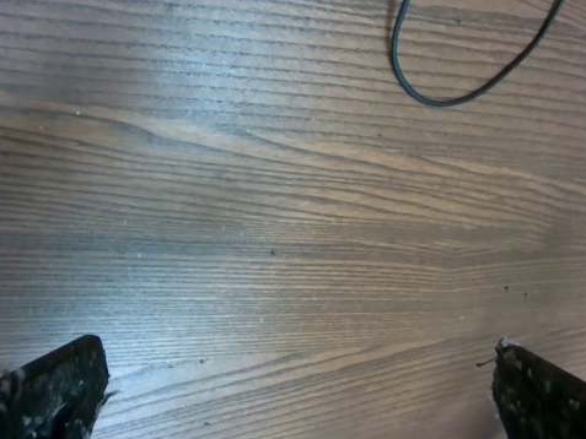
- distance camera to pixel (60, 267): 23 centimetres
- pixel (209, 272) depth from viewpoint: 27 centimetres
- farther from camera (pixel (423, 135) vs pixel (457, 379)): Pixel (457, 379)
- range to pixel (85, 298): 24 centimetres
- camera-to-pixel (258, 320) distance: 29 centimetres
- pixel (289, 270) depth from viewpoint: 29 centimetres
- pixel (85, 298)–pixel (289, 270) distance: 13 centimetres
